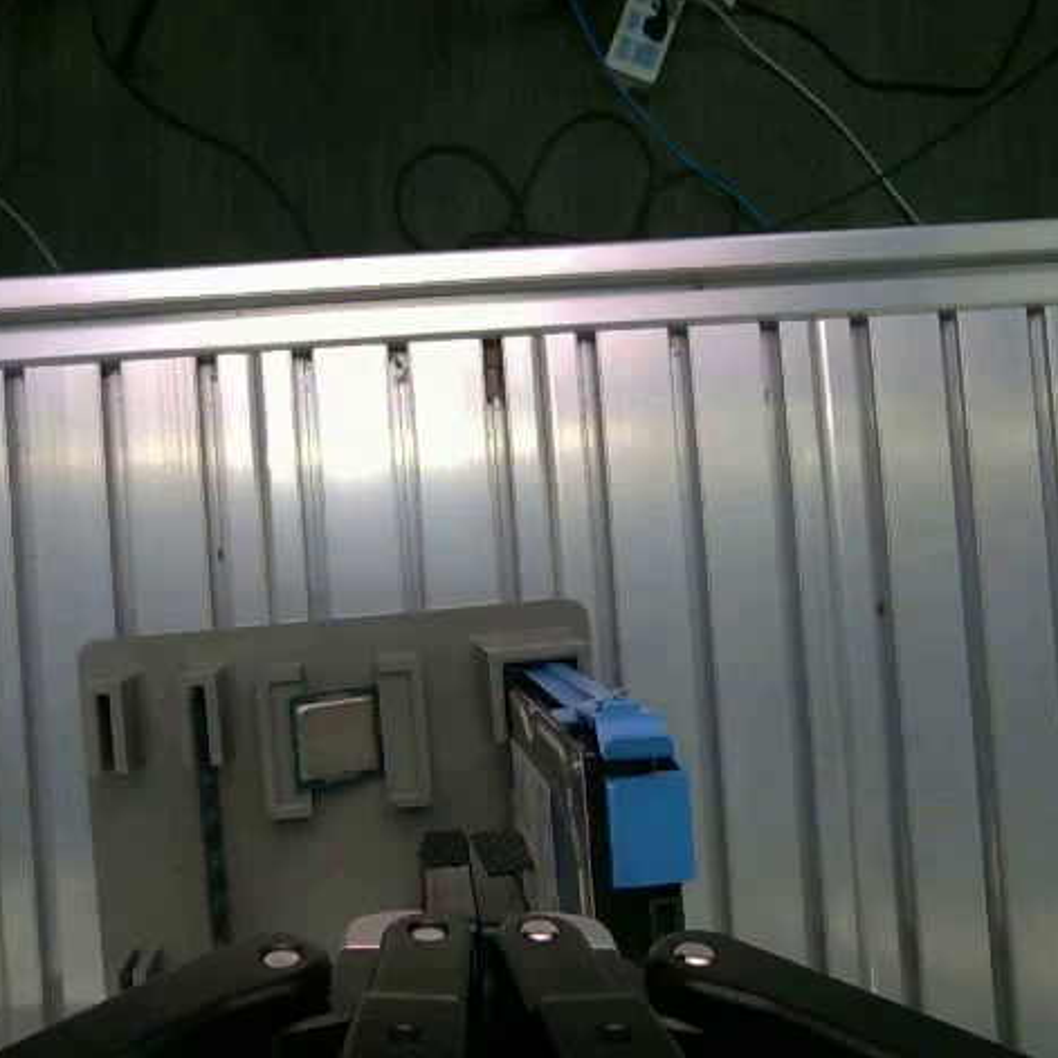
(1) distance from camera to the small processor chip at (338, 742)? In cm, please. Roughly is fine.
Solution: 35 cm
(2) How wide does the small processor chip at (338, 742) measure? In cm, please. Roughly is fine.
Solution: 3 cm
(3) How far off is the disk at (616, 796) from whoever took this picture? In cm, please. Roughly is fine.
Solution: 21 cm
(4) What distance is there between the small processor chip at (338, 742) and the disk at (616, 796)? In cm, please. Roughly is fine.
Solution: 16 cm
